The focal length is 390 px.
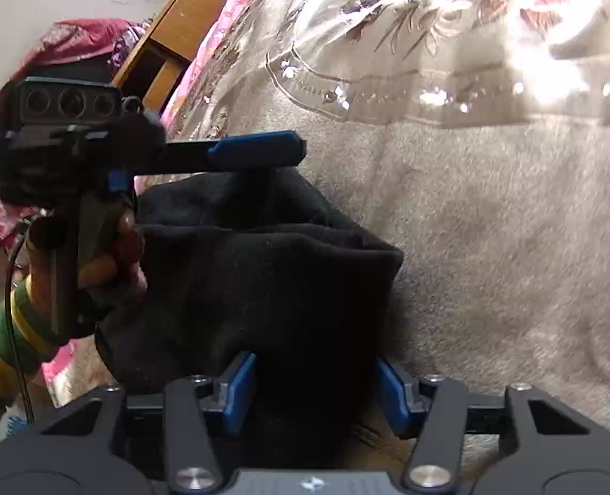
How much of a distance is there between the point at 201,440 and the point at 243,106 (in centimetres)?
35.2

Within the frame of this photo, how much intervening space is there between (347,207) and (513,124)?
0.093 m

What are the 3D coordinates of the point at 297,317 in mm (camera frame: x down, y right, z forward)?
(23, -2, 129)

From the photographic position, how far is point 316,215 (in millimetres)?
188

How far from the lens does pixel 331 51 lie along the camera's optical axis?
0.960 feet

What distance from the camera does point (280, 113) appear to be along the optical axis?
30.4 centimetres

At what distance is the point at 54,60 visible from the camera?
1278 millimetres

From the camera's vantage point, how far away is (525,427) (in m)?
0.063

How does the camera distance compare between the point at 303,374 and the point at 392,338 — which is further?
the point at 392,338

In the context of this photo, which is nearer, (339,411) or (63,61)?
(339,411)

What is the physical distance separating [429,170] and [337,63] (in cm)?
15.1

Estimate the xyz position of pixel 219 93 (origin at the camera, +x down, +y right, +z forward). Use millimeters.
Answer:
(-195, -107, 471)

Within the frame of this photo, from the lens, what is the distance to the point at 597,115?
0.356 ft

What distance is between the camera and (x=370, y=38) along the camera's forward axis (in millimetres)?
254

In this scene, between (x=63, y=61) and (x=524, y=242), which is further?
(x=63, y=61)

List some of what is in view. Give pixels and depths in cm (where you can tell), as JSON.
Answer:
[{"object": "red cloth", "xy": [65, 45], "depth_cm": 128.1}, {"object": "floral bedspread", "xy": [532, 228], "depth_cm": 12.1}, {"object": "black pants", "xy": [264, 269]}]

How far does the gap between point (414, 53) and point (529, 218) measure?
0.133 m

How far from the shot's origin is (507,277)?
0.404 ft
